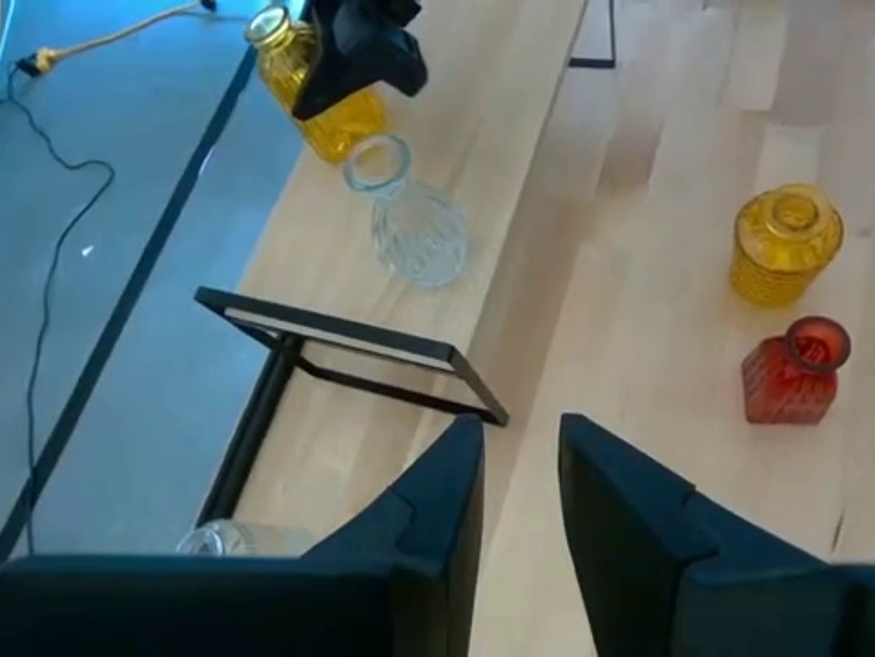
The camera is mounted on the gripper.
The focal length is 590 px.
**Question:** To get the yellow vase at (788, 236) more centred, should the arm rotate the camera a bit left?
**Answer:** no

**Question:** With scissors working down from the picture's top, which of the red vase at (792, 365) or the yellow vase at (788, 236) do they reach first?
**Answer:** the yellow vase

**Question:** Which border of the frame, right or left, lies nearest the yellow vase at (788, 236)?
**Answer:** right

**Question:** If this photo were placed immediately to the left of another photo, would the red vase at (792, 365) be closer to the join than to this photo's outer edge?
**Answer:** yes

